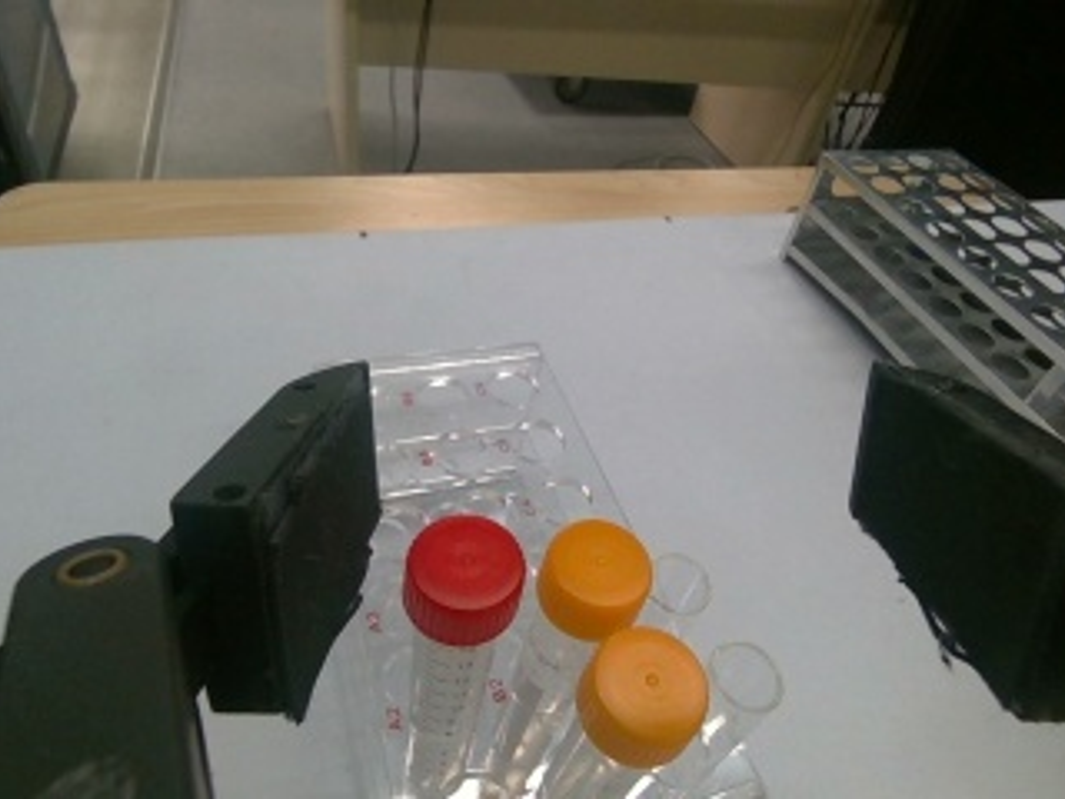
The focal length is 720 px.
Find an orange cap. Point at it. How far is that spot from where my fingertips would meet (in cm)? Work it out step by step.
Where the fingertips would meet: pixel (607, 441), depth ≈ 11.2 cm
Orange cap: pixel (643, 687), depth ≈ 11.9 cm
Forward = object depth − fingertip depth = 11.9 − 11.2 = 0.7 cm
Right of the fingertips ≈ 0.7 cm
Down from the fingertips ≈ 4.1 cm
Distance = √(forward² + right² + down²) = √(0.7² + 0.7² + 4.1²) = 4.2 cm
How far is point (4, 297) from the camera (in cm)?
32.9
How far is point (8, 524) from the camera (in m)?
0.251
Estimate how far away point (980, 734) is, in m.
0.252
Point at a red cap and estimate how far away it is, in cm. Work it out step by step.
Location: (467, 567)
Opposite edges: (464, 517), (464, 644)
Size in pixels = 644 − 517 = 127 px
Real size ≈ 2.1 cm
Distance = focal length × real size / size in pixels = 720 × 2.1 / 127 = 11.9 cm
